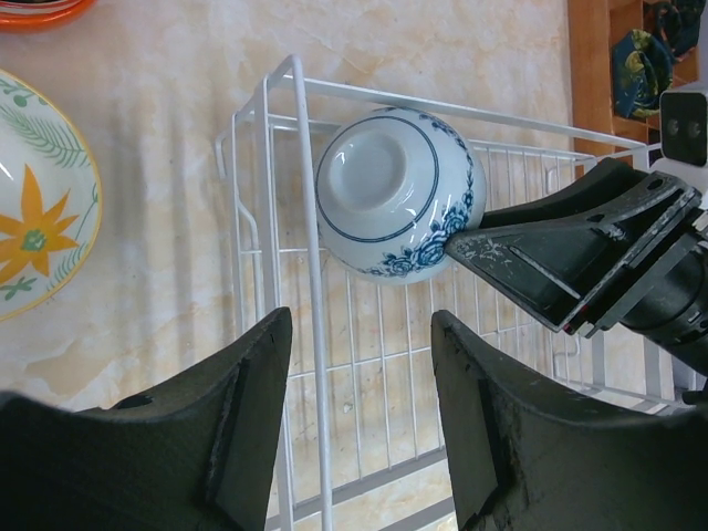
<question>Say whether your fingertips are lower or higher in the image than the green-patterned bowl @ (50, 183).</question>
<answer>lower</answer>
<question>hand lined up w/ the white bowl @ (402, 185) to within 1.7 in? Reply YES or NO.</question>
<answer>YES</answer>
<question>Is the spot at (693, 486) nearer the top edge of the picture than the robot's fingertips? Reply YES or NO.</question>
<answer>NO</answer>
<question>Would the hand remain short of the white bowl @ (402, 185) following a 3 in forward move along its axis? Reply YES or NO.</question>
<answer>YES</answer>
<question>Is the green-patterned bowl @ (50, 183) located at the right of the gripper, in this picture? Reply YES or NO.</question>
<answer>NO</answer>
